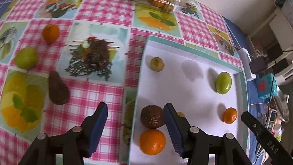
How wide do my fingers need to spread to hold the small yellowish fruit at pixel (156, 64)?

0.024 metres

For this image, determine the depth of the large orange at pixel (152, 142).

0.145 metres

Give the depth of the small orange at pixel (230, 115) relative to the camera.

0.193 metres

